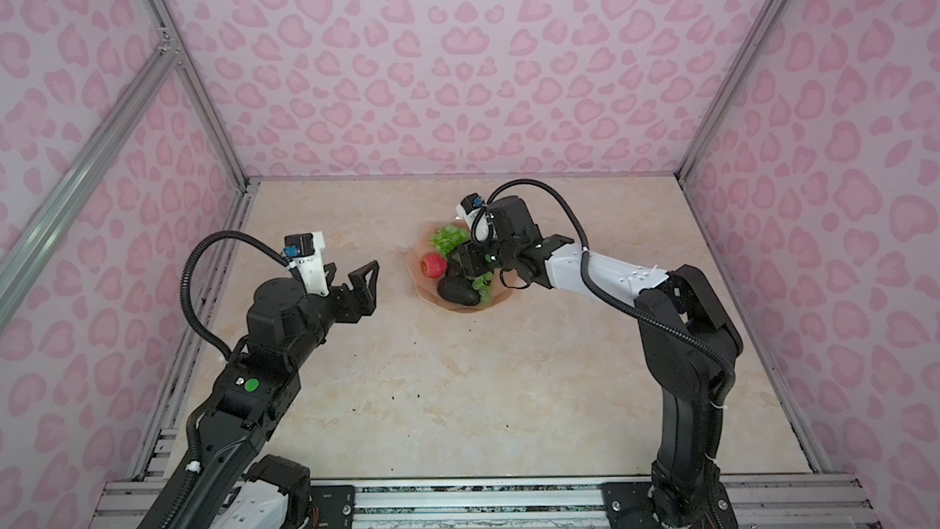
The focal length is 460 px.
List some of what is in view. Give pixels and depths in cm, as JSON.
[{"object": "aluminium base rail", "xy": [330, 521], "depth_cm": 73.6}]
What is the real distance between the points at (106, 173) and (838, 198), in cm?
122.9
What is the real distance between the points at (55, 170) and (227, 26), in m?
0.436
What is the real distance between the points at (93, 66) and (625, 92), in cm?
105.1
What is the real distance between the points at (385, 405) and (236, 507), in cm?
31.2
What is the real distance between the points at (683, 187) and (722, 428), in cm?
83.2
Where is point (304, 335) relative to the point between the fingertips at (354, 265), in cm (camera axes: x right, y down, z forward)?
-3.1, 7.0, -17.4
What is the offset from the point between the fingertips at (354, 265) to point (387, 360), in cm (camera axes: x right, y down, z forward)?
3.3, 20.5, 16.9
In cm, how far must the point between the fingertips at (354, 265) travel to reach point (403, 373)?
27.9
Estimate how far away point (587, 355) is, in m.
0.926
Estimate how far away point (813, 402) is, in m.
0.862
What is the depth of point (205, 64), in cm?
101.4
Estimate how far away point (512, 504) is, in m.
0.763
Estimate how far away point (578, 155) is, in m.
1.217
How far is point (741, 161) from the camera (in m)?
1.055
